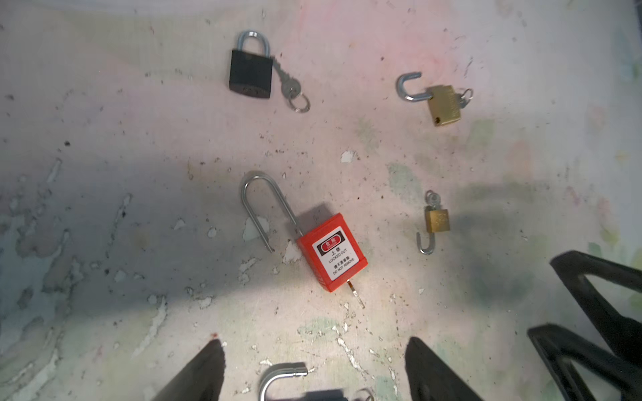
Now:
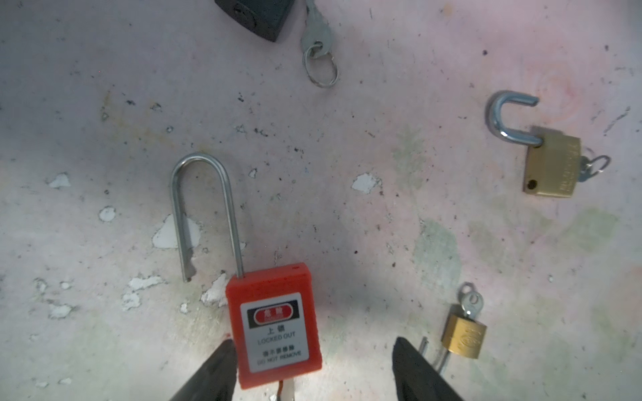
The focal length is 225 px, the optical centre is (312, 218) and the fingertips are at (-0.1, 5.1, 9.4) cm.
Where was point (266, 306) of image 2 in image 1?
[325, 240]
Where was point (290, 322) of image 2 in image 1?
[341, 244]
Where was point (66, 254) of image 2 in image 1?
[197, 266]
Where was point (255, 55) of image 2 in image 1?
[260, 109]
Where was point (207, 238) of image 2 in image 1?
[273, 223]
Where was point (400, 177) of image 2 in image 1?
[365, 145]
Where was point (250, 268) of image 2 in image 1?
[303, 231]
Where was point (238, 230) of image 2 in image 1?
[289, 209]
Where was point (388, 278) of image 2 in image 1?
[382, 206]
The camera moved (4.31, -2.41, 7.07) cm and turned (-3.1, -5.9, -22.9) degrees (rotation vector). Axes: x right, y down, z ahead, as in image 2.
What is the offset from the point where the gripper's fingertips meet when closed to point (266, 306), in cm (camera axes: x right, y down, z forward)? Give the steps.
Same point in image 1: (325, 240)
Lens distortion: small
With the camera's turn undone = (325, 240) rotated by (3.1, 5.9, 22.9) degrees = (340, 236)
Parallax in x = 340 − 266 = 74 px
Pixels from centre = 340 − 312 = 28 px
Depth = (focal length × move right − pixels from centre × move ahead) ÷ parallax = (225 × 4.31 − 28 × 7.07) ÷ 74 = (969.75 − 197.96) ÷ 74 = 771.79 ÷ 74 = 10.4 cm
Right of the camera ≈ -2.1 cm
Down from the camera ≈ 3.7 cm
Offset = (right, down, depth) − fingertips = (-2.1, 3.7, 10.4) − (-0.1, 5.1, 9.4) = (-2.0, -1.4, 1.0) cm
Would closing now pinch that exact spot? no
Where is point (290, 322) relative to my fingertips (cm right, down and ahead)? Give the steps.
Same point in image 1: (341, 244)
Lens distortion: small
With the camera's turn undone = (341, 244) rotated by (3.1, 5.9, 22.9) degrees = (354, 246)
Parallax in y = 246 − 322 = -76 px
Pixels from centre = 246 − 218 = 28 px
Depth = (focal length × move down − pixels from centre × move ahead) ÷ parallax = (225 × (-2.41) − 28 × 7.07) ÷ (-76) = (-542.25 − 197.96) ÷ (-76) = -740.21 ÷ (-76) = 9.7 cm
Right of the camera ≈ -1.0 cm
Down from the camera ≈ 4.2 cm
Offset = (right, down, depth) − fingertips = (-1.0, 4.2, 9.7) − (-0.1, 5.1, 9.4) = (-0.9, -0.9, 0.3) cm
Would closing now pinch that exact spot? maybe
